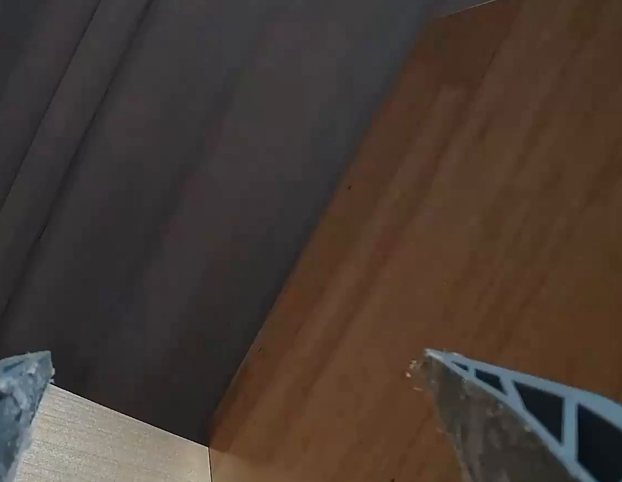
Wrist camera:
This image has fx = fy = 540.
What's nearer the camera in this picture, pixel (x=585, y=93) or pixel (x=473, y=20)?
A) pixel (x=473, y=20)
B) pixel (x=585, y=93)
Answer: B) pixel (x=585, y=93)
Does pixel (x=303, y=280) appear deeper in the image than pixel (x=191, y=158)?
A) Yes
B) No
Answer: B) No
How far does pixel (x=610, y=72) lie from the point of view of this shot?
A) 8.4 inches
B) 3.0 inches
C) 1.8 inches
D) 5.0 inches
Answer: A) 8.4 inches
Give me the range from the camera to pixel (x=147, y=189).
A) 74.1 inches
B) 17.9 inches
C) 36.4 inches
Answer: C) 36.4 inches
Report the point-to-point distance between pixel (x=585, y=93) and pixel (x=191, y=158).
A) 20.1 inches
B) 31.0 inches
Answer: B) 31.0 inches
